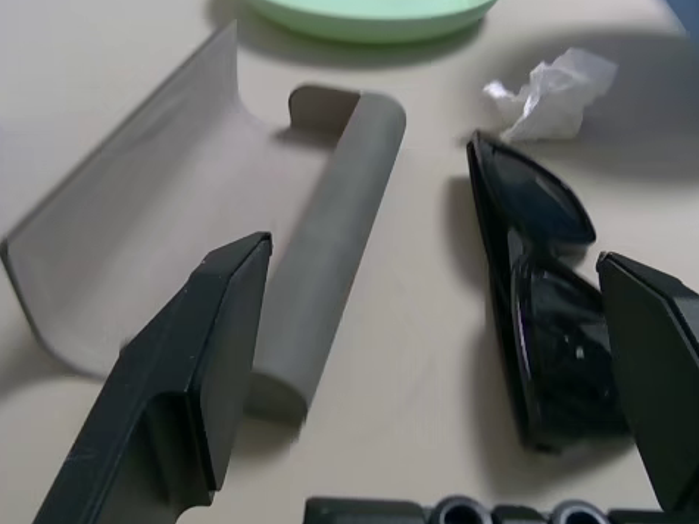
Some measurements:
Could you work out the distance between point column 264, row 253 and point column 660, row 432? [mm] Number only.

80

Could you estimate how far point column 144, row 12 is from the camera? [mm] Number only.

387

How far is point column 144, row 12 from point column 476, row 117? [mm] Number only.

235

Let me know the depth of point column 264, row 253. [mm] Number only.

121

Report the depth difference of point column 505, row 277 with respect to point column 660, row 432. [mm] Number only.

117

farther from camera: point column 693, row 380 or point column 476, row 117?

point column 476, row 117

What's the camera's distance to point column 370, row 59? [mm] Number only.

349

